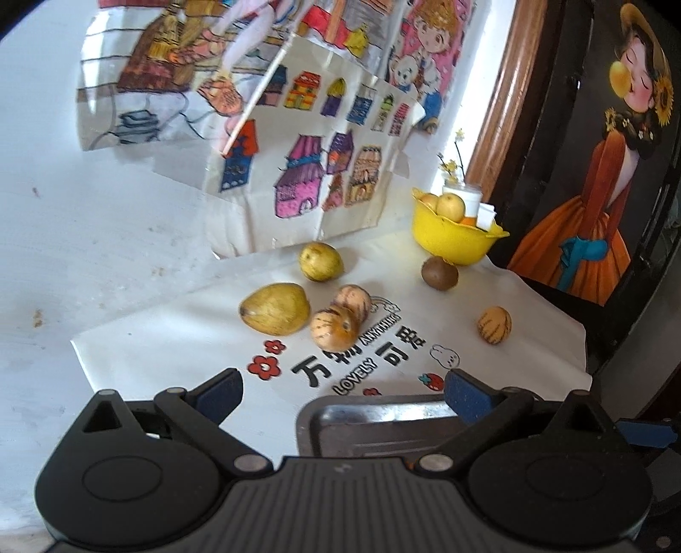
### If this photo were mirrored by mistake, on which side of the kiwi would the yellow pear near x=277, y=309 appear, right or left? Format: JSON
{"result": "right"}

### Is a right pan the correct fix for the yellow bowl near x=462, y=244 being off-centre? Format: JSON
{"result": "yes"}

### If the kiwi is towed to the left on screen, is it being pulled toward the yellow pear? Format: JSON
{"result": "yes"}

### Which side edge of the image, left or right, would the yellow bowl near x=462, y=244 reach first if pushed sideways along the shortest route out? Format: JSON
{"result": "right"}

